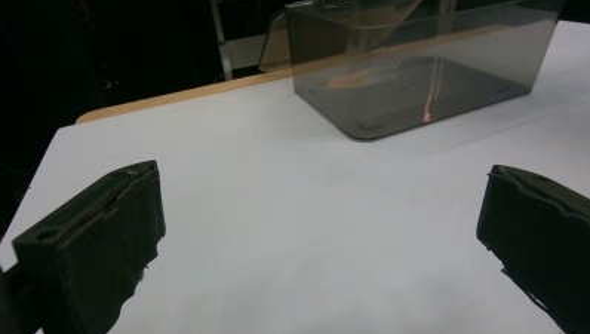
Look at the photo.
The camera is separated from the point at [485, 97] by 0.317 meters.
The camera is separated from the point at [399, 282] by 0.173 meters.
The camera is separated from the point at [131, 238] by 0.073 meters.
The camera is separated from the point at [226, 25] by 1.610 meters.
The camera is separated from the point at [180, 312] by 0.169 meters.
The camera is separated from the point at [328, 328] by 0.156 meters.
